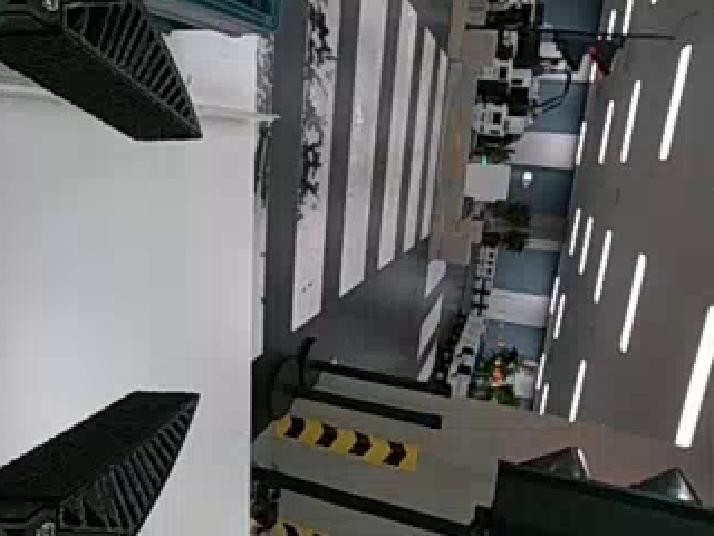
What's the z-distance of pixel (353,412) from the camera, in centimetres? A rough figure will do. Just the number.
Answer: 279
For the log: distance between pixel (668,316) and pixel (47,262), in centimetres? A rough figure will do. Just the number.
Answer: 542
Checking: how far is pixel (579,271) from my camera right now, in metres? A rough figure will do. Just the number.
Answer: 10.48
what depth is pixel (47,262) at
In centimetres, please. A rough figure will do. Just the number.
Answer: 39
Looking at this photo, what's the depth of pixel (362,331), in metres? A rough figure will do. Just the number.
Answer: 4.08
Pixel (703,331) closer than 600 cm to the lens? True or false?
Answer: true
